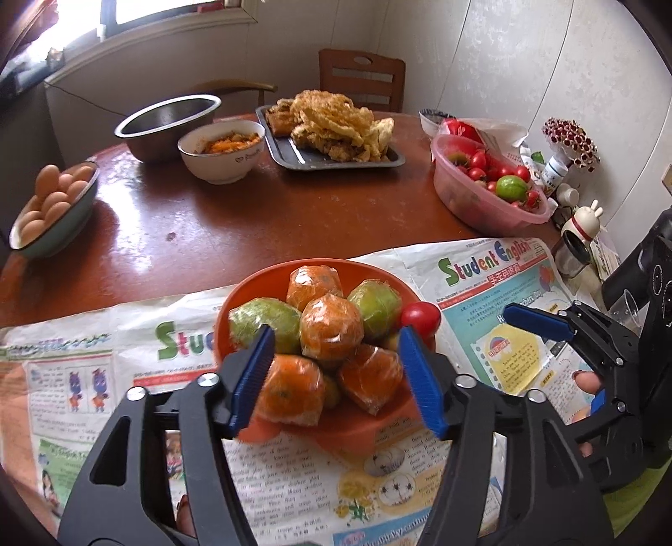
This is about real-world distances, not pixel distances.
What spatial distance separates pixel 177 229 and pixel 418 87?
43.97 inches

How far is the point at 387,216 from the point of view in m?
0.303

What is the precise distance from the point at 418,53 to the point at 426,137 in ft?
2.280

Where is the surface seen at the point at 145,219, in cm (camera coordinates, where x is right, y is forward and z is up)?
(-22.7, 24.5, 5.9)

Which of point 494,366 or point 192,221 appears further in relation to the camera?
point 192,221

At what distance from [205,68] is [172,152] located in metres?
0.776

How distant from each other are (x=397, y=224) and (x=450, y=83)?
0.891m

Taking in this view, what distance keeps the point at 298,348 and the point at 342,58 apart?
107.8 cm

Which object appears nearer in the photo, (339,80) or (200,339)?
(200,339)

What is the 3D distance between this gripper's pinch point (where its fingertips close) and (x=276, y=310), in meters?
0.050

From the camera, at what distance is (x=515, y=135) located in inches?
12.84

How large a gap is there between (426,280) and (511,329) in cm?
11.3

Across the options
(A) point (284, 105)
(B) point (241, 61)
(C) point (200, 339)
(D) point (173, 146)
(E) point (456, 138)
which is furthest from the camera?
(B) point (241, 61)

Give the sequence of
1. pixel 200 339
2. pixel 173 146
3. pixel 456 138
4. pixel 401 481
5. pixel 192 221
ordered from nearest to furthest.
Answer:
pixel 401 481 < pixel 200 339 < pixel 192 221 < pixel 173 146 < pixel 456 138

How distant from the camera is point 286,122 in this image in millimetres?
395

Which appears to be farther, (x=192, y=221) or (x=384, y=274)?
(x=192, y=221)

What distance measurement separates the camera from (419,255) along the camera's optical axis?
25.9 centimetres

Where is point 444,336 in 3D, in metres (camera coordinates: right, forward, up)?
(0.096, 0.210, -0.059)

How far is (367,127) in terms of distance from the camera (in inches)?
13.81

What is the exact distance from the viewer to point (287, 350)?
15.1cm

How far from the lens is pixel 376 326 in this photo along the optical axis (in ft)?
0.554

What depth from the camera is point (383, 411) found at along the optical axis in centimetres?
14.5

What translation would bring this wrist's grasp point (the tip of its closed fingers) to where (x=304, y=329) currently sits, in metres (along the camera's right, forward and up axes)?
(-0.017, 0.013, 0.001)

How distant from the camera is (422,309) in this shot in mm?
171

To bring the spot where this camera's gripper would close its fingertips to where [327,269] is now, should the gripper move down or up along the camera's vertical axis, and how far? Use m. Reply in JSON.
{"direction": "up", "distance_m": 0.035}

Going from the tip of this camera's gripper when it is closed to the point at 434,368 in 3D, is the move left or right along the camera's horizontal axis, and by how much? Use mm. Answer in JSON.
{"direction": "right", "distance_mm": 36}

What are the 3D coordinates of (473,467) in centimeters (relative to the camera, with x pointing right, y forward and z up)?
(3.3, 4.1, -4.7)
